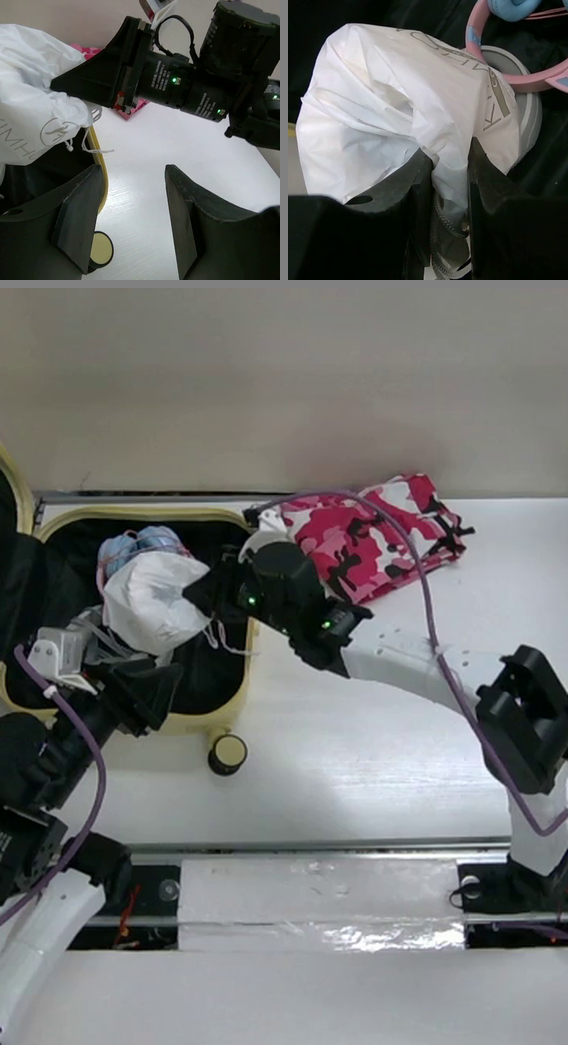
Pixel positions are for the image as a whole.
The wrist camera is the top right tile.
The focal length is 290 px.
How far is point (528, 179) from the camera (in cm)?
33.3
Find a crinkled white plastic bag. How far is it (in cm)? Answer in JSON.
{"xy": [388, 98], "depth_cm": 13.7}
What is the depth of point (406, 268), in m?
0.069
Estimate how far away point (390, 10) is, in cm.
44.8
